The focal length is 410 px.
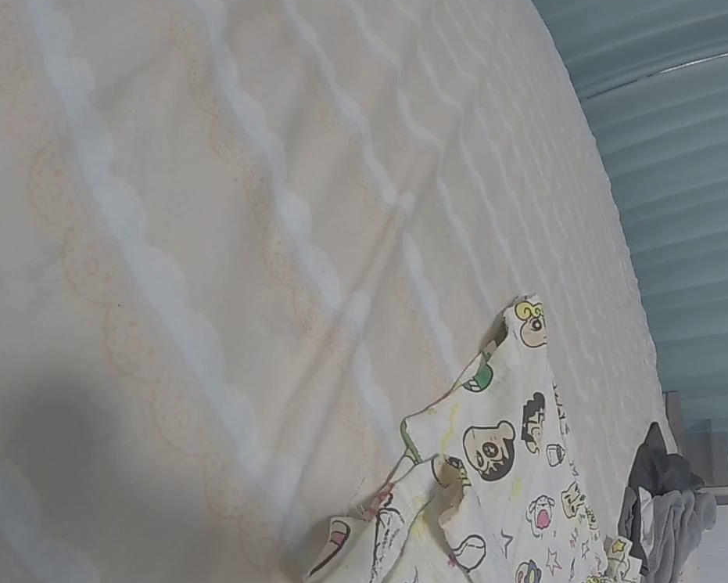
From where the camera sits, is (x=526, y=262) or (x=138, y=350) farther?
(x=526, y=262)

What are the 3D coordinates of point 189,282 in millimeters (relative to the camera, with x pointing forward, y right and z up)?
(148, -64, 6)

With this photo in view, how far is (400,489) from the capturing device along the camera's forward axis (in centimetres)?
17.8

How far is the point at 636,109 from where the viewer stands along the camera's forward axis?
1168 mm

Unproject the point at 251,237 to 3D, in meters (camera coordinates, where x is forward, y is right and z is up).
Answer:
(0.175, -0.047, 0.024)

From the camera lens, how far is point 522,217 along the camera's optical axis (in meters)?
0.43

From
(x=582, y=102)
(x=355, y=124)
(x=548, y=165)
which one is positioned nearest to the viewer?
(x=355, y=124)

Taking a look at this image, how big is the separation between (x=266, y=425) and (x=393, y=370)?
0.281ft

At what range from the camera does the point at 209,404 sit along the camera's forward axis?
137 mm

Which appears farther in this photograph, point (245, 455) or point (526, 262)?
point (526, 262)

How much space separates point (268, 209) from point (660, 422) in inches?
50.86

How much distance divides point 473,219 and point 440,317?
114 millimetres

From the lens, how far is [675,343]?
1.40 meters

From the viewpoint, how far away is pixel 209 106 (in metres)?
0.18

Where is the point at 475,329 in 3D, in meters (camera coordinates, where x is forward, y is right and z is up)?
(0.289, 0.081, -0.026)

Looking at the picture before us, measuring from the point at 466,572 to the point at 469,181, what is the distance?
0.30 meters

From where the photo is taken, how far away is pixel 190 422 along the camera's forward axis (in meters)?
0.13

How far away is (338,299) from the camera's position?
199mm

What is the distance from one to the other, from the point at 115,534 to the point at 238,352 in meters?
0.08

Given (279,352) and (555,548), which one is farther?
(555,548)

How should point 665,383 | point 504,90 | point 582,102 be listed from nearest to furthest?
point 504,90 → point 582,102 → point 665,383

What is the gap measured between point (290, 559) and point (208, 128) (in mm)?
182

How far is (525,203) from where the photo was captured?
44.9 cm
